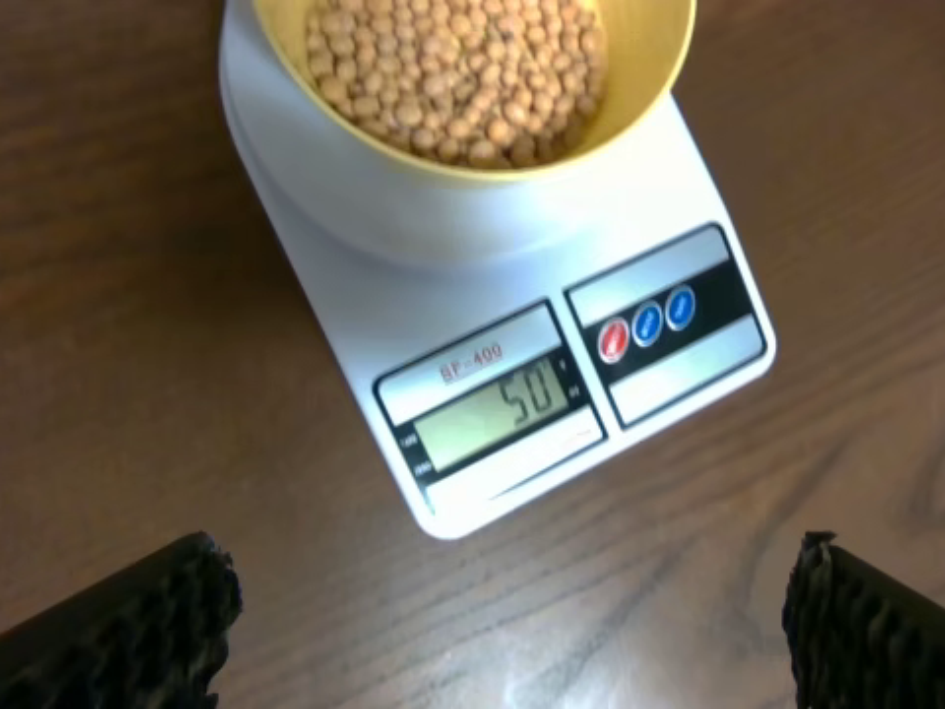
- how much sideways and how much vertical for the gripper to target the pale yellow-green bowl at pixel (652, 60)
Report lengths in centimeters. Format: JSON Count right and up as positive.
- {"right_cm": 4.0, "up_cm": 6.8}
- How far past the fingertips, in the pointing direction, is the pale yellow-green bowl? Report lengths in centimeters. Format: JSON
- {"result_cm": 13.8}
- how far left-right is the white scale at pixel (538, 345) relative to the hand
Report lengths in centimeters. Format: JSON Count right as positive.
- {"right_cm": 0.7}
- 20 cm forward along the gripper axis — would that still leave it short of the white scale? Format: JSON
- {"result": false}
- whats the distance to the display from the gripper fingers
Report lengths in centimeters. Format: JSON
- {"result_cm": 13.1}
